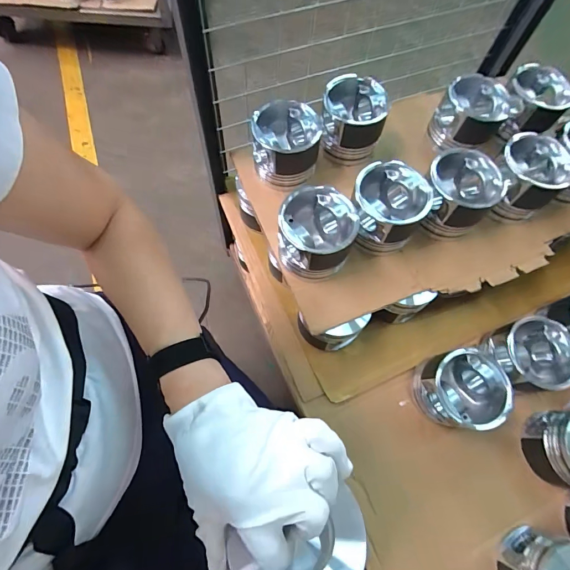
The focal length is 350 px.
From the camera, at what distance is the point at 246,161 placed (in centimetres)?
63.4

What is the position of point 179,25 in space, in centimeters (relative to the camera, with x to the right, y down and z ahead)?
(-13.9, -34.3, 46.4)

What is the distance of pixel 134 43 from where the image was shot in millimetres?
1360

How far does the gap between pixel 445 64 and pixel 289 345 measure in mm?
676

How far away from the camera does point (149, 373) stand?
1.321 feet

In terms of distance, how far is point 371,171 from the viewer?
0.548 metres

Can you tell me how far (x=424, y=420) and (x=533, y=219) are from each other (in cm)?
39.9

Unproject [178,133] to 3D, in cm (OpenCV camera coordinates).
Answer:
(-37.3, -52.9, 122.8)

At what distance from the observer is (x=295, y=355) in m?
0.628

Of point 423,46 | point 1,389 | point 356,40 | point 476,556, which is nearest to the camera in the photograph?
point 1,389

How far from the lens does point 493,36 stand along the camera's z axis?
72.5cm

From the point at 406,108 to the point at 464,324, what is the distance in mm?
448

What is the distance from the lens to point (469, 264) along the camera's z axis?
581mm

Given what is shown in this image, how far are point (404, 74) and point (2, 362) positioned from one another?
32.50 inches

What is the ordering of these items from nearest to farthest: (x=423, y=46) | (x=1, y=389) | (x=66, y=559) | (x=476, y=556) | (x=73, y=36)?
1. (x=1, y=389)
2. (x=66, y=559)
3. (x=476, y=556)
4. (x=423, y=46)
5. (x=73, y=36)

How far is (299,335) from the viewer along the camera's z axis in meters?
0.632

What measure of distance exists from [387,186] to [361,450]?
428 millimetres

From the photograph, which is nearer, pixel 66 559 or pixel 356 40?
pixel 66 559

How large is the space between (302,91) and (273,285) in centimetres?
36.3

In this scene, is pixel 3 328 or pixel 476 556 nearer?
pixel 3 328

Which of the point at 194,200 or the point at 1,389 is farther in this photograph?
the point at 194,200

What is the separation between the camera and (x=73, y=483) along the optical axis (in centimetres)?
30.0

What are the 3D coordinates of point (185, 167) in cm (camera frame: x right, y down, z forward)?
(-34.4, -40.5, 121.6)
